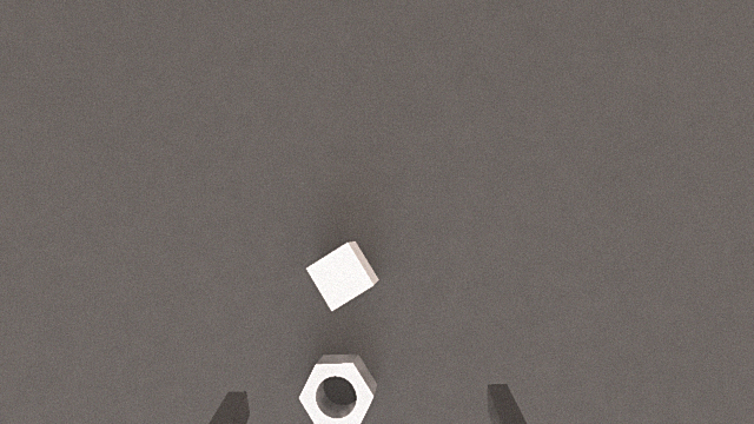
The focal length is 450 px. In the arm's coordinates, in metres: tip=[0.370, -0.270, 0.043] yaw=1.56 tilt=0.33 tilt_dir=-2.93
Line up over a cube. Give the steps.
Cube: at (343, 275)
Spot straight below the gripper: (394, 319)
Error right in the image: about -0.026 m
Error up in the image: about 0.031 m
Image right, in the arm's axes = (cos(yaw), sin(yaw)) = (cos(1.56), sin(1.56)) = (0.011, 1.000)
Image up, in the arm's axes = (-sin(yaw), cos(yaw)) = (-1.000, 0.011)
Move = error right * image right + error up * image up = -0.026 * (0.011, 1.000) + 0.031 * (-1.000, 0.011) = (-0.031, -0.026) m
Target = tip + move = (0.370, -0.270) + (-0.031, -0.026) = (0.339, -0.296) m
Length of the move = sqrt((-0.031)^2 + (-0.026)^2) = 0.040 m
Lined up before the move (within 0.02 m)? 0.040 >= 0.02, so no
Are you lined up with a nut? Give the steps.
Nut: at (324, 404)
Spot straight below the gripper: (394, 319)
Error right in the image: about -0.044 m
Error up in the image: about -0.048 m
Image right, in the arm's axes = (cos(yaw), sin(yaw)) = (cos(1.56), sin(1.56)) = (0.011, 1.000)
Image up, in the arm's axes = (-sin(yaw), cos(yaw)) = (-1.000, 0.011)
Move = error right * image right + error up * image up = -0.044 * (0.011, 1.000) + (-0.048) * (-1.000, 0.011) = (0.048, -0.045) m
Target = tip + move = (0.370, -0.270) + (0.048, -0.045) = (0.418, -0.315) m
Length of the move = sqrt(0.048^2 + (-0.045)^2) = 0.066 m
Lined up (within 0.02 m)? 0.066 >= 0.02, so no
